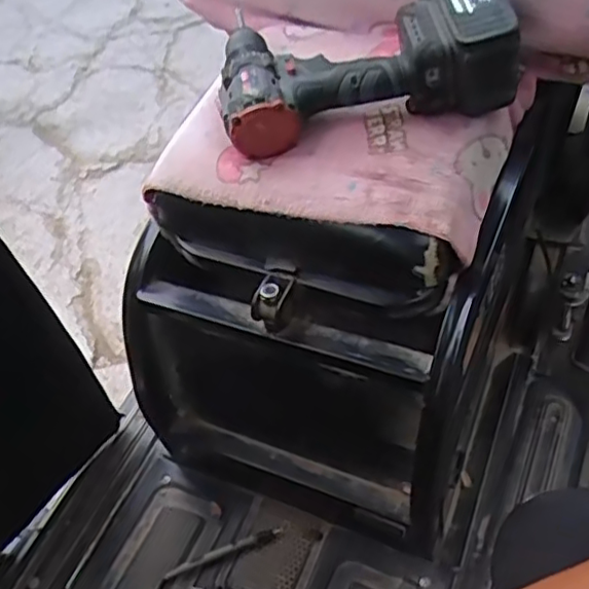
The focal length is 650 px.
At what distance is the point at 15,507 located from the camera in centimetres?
73.7

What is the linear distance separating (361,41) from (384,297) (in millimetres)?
272

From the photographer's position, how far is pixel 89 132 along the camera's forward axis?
160.2 centimetres

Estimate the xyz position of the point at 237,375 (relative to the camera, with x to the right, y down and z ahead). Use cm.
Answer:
(-5.4, 7.8, 62.5)

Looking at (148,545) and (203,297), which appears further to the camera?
(148,545)

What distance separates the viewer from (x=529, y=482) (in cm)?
69.6

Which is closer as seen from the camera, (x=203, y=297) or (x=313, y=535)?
(x=203, y=297)

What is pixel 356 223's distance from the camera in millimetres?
512

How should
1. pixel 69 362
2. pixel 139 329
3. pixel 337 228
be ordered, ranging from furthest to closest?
pixel 69 362 → pixel 139 329 → pixel 337 228

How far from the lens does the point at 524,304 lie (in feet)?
2.534

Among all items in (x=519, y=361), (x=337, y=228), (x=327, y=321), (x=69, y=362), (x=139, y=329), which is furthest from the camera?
(x=519, y=361)

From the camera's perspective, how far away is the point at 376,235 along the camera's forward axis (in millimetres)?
511

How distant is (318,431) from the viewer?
62.8 centimetres

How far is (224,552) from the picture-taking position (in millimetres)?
697

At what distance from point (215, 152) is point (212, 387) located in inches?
9.31

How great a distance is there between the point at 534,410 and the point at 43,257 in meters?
1.043

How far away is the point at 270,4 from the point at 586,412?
703mm

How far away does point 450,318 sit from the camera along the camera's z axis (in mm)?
543

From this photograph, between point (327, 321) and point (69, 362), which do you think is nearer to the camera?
point (327, 321)

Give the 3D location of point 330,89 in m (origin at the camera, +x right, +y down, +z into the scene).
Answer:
(0.030, -0.170, 0.543)

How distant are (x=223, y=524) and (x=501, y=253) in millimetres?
424

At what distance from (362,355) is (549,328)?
36.6 cm

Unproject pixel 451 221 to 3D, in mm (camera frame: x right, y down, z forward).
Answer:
(122, -57, 502)
